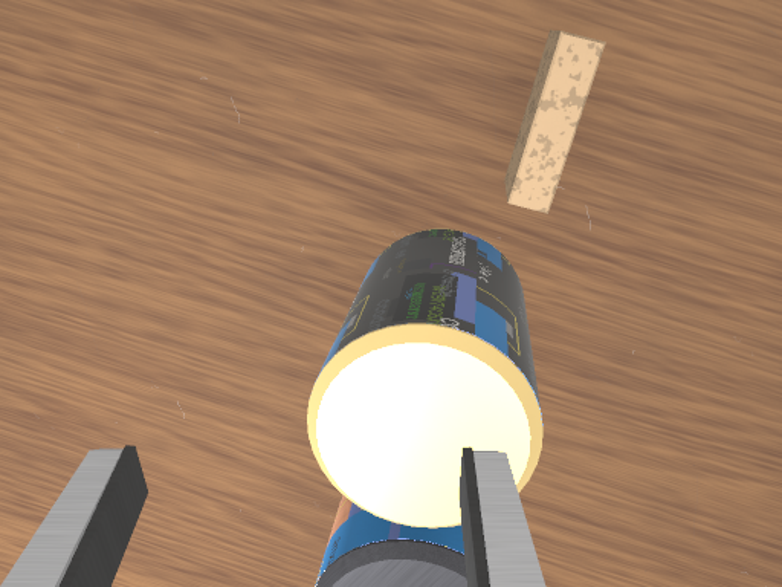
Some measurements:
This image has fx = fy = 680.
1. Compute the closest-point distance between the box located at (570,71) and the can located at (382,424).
3 cm
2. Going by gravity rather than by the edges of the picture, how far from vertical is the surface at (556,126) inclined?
90°
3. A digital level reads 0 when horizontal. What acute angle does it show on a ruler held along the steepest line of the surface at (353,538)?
90°
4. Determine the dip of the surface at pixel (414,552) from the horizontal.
43°
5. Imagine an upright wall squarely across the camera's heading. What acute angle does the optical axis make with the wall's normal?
67°
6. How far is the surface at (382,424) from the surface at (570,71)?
13 cm
